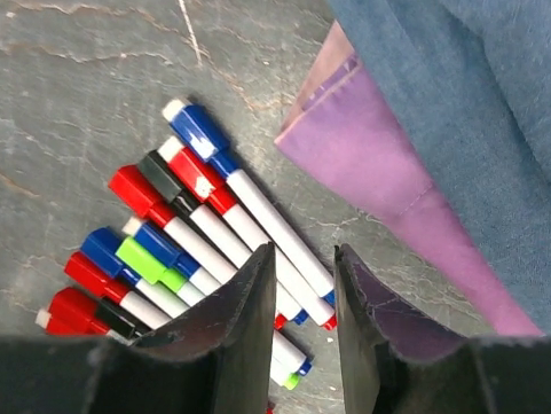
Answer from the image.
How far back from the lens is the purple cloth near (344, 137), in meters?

Approximately 0.156 m.

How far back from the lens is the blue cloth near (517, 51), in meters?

Approximately 0.128 m.

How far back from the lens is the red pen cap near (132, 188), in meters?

Approximately 0.205 m.

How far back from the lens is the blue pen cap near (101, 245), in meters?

Approximately 0.216 m.

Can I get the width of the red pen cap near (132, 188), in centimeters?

Looks like 1.3 cm.

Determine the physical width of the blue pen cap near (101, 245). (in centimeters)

2.2 cm

